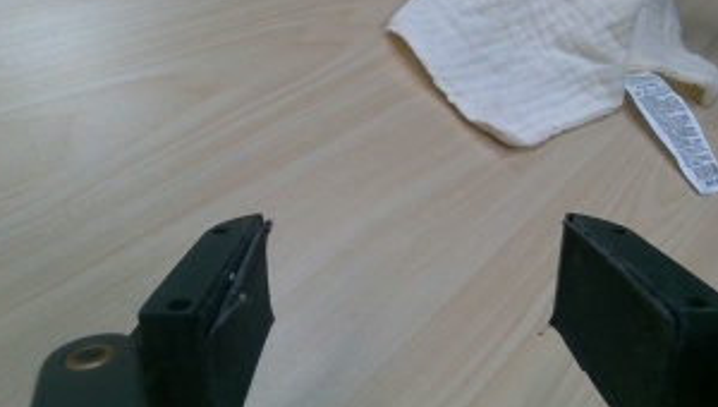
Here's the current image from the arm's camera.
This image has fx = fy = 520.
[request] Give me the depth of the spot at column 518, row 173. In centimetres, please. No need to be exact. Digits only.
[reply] 24
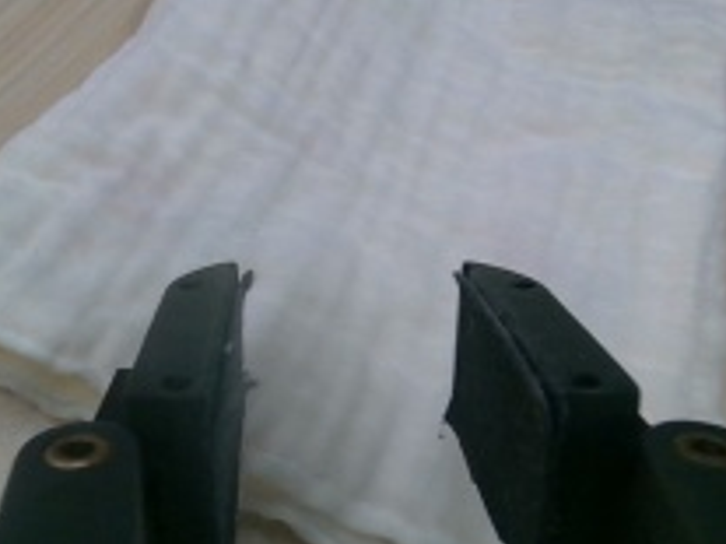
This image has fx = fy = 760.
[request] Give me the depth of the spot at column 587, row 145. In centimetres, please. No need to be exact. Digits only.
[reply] 19
